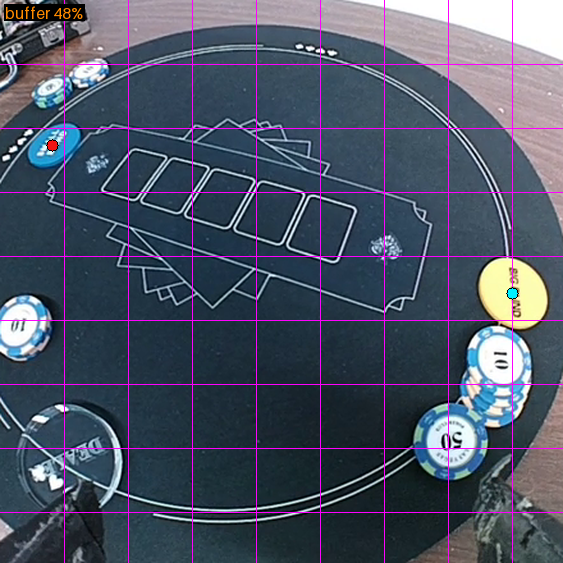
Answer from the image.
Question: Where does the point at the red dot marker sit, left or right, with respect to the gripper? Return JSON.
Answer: {"result": "left"}

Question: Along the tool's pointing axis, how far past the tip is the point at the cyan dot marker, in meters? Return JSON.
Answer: {"result_m": 0.157}

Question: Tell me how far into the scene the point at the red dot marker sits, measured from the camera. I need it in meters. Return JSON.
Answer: {"result_m": 0.312}

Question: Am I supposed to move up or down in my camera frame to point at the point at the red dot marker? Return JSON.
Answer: {"result": "up"}

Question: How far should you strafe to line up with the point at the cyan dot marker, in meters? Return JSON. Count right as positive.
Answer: {"right_m": 0.140}

